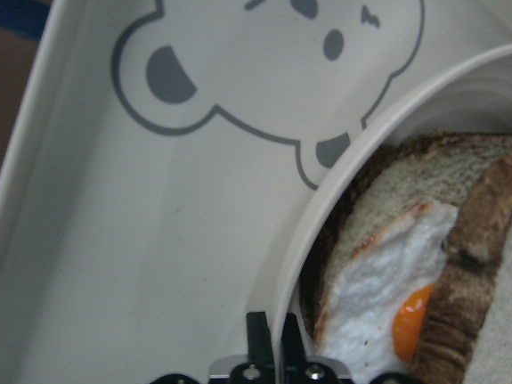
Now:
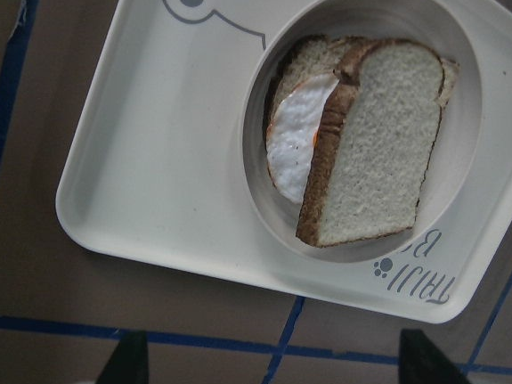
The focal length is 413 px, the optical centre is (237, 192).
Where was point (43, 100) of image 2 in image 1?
out of view
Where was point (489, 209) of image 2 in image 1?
out of view
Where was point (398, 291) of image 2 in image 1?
out of view
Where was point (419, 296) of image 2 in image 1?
out of view
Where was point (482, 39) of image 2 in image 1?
out of view
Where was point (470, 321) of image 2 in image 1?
out of view
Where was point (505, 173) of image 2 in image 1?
out of view
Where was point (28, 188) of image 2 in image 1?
out of view
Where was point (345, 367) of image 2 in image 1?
out of view
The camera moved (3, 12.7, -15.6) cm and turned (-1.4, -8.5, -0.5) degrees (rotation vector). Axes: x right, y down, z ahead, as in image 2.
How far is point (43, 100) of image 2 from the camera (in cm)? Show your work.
Match in image 1: out of view, so can't triangulate
Estimated depth ~ 24.3 cm
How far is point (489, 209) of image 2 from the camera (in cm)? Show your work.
Match in image 1: out of view, so can't triangulate
Estimated depth ~ 39.6 cm
